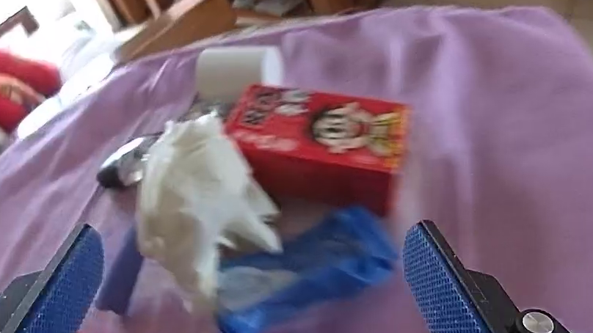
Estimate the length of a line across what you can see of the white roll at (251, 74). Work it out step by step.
Physical size ≈ 6.2 cm
Opposite edges: (196, 74), (282, 74)
Apparent size = 282 − 196 = 86 px
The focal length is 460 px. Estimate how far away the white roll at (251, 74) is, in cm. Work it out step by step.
Depth = focal length × physical size / apparent size = 460 × 6.2 / 86 = 33.2 cm
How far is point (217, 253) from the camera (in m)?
0.195
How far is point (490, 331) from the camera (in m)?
0.069
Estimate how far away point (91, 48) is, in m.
1.869
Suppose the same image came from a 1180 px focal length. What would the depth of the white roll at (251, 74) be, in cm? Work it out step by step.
Depth = focal length × physical size / apparent size = 1180 × 6.2 / 86 = 85.1 cm
